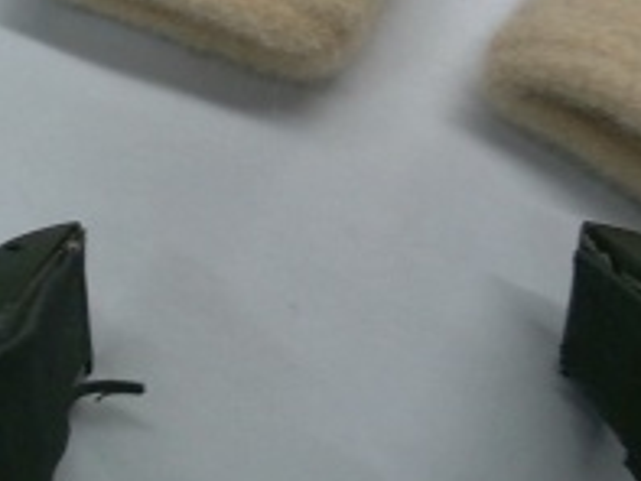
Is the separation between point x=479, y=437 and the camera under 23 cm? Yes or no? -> yes
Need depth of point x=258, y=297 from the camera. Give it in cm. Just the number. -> 11.3
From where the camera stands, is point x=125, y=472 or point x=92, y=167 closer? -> point x=125, y=472
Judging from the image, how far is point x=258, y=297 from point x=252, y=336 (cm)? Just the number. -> 0.7
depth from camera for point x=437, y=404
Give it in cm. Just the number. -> 10.8
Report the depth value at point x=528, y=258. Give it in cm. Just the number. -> 12.1
